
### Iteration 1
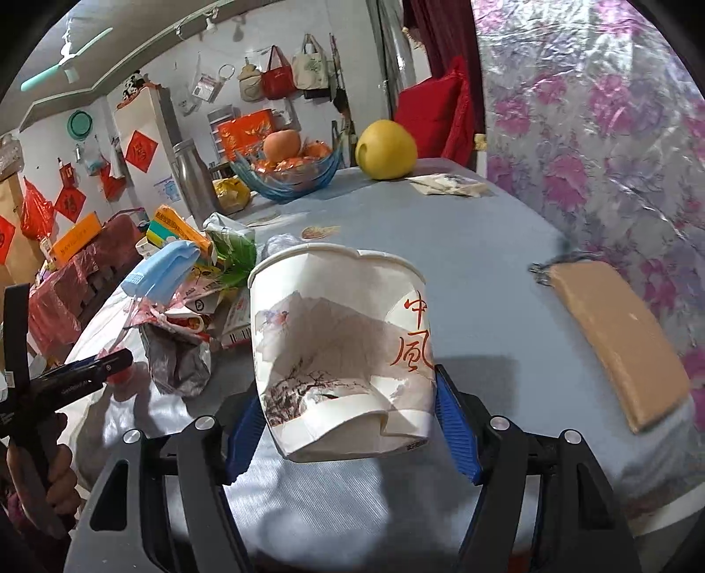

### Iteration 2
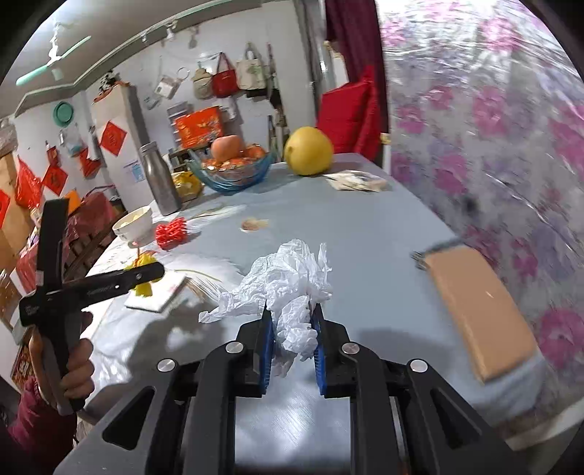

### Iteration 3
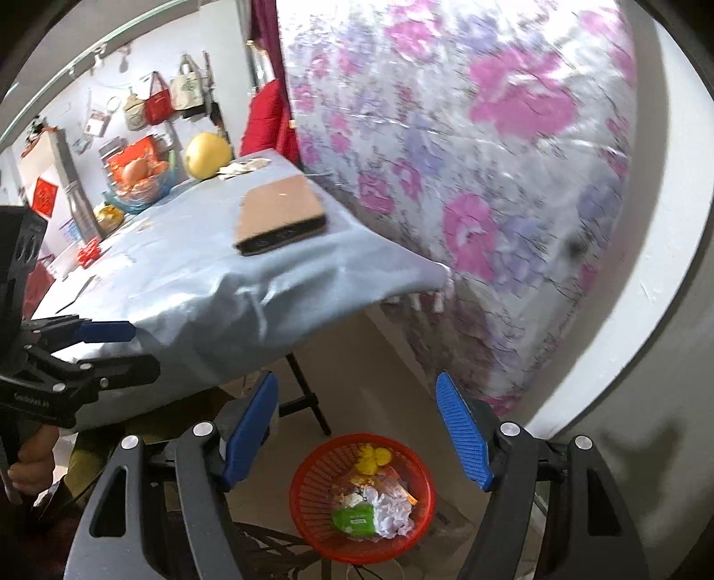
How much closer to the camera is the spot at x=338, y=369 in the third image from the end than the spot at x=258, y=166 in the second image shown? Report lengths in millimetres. 434
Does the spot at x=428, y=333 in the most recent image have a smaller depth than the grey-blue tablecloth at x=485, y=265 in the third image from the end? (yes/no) No
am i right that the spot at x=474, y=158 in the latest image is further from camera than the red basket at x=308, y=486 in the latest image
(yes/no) No
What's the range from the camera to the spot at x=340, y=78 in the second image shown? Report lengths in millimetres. 987
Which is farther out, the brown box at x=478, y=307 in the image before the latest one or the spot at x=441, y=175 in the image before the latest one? spot at x=441, y=175 in the image before the latest one
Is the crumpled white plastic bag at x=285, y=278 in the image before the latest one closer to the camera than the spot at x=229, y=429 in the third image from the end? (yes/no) No
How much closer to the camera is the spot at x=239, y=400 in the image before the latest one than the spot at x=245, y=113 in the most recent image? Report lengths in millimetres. 1678
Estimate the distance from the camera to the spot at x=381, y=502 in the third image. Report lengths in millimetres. 319
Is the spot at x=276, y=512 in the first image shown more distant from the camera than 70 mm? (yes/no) Yes
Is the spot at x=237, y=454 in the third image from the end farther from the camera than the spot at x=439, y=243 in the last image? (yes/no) No
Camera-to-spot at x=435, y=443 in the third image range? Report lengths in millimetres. 714
